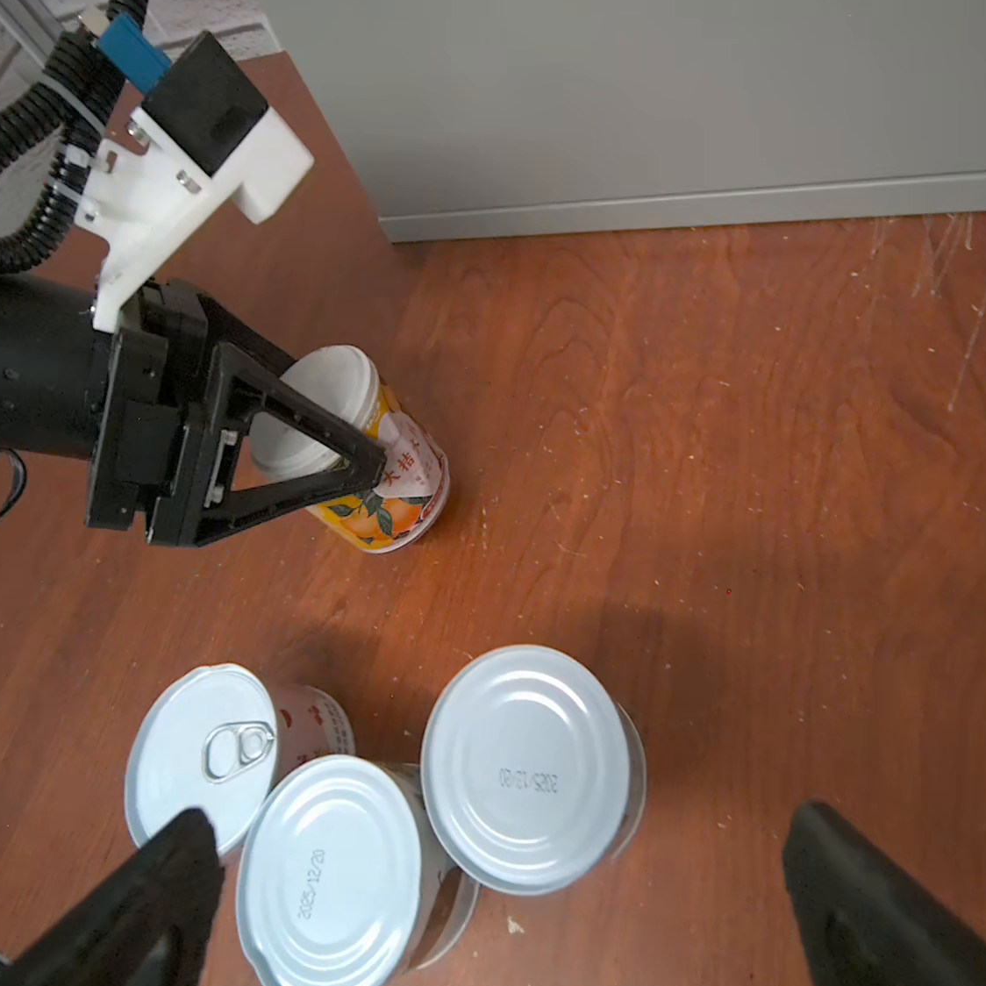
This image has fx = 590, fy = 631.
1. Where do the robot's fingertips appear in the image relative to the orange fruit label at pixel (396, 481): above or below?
below
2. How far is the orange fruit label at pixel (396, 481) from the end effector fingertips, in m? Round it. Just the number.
0.19
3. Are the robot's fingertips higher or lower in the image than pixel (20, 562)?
lower
